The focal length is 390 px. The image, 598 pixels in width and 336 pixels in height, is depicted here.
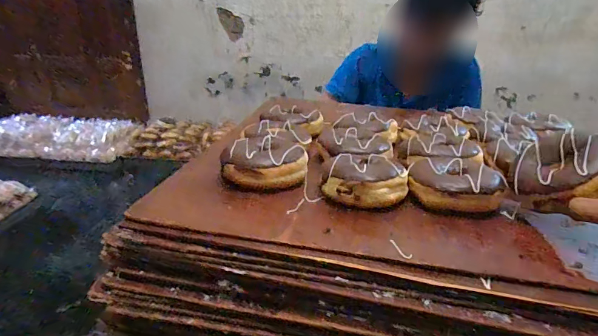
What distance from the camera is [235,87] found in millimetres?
2293

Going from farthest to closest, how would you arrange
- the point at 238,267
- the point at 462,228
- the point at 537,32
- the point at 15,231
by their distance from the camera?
the point at 537,32 → the point at 15,231 → the point at 462,228 → the point at 238,267

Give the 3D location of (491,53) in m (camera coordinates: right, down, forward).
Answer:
(1.016, -0.603, 2.054)

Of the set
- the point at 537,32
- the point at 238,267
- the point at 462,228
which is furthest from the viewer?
the point at 537,32

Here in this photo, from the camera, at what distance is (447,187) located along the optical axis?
1.293ft

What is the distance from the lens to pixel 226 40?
7.335 ft

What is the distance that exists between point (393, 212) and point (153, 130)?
6.302ft

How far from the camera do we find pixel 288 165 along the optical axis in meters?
0.42

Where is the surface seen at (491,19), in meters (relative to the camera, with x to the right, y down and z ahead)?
(0.980, -0.758, 1.980)

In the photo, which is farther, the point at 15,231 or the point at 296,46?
the point at 296,46

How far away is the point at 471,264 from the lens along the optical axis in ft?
1.05

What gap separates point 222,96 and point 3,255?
4.324 ft

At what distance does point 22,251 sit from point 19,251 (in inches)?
0.49

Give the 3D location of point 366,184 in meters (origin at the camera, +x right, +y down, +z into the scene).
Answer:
(0.068, 0.016, 0.393)

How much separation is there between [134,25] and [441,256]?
2452 mm

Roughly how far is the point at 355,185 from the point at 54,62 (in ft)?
8.85

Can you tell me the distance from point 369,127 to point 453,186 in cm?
20.5

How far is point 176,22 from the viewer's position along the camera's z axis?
2236 millimetres

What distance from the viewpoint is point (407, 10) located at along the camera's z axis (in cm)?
107.0

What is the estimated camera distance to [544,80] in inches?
81.93

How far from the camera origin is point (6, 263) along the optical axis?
166.3 cm

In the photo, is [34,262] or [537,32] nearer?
[34,262]
